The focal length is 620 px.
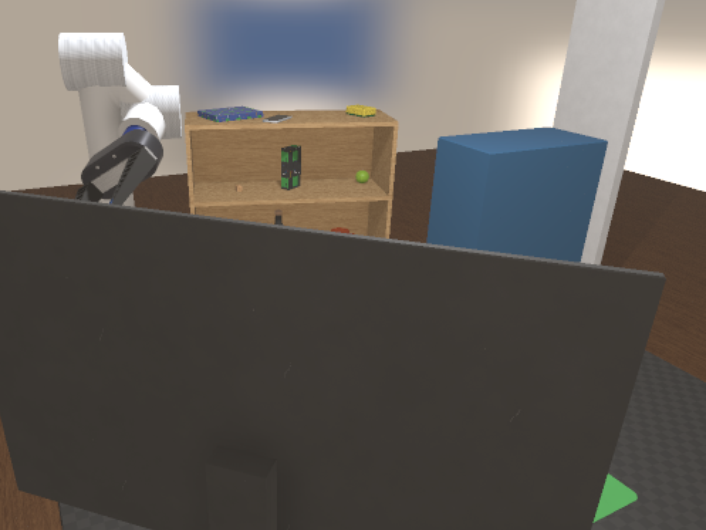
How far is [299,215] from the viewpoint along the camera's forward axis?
9.604 feet

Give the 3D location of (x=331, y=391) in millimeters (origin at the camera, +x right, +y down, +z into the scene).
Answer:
(-17, 98, 475)

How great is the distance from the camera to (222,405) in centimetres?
50.9

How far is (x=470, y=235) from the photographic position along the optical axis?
208.4cm

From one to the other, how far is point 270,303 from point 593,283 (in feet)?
0.72

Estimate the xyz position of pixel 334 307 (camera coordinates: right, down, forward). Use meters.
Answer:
(-0.014, 0.031, 0.447)

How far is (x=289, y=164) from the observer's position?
264.9 cm

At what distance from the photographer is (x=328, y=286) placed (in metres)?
0.44

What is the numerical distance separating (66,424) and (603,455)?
0.47m

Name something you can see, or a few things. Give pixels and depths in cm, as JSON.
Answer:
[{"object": "monitor", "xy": [307, 425], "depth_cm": 49.4}]

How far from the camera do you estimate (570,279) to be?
39.9 centimetres

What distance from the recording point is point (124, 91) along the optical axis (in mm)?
898

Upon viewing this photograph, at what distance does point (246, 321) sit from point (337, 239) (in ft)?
0.34

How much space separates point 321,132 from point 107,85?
6.414 ft

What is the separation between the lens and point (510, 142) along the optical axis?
2100mm
